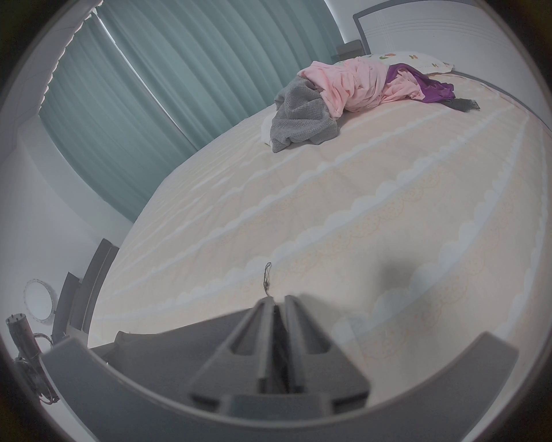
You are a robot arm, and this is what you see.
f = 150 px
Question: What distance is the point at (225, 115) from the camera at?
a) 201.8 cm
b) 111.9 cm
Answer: b

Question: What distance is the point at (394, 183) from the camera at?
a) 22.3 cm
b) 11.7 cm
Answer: b

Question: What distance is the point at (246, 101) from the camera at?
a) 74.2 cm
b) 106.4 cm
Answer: b

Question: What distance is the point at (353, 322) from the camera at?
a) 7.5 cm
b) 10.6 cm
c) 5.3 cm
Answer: a

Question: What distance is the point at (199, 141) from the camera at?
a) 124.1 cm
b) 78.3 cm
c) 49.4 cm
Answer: a

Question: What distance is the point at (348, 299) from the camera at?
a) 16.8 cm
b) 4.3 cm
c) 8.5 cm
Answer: c

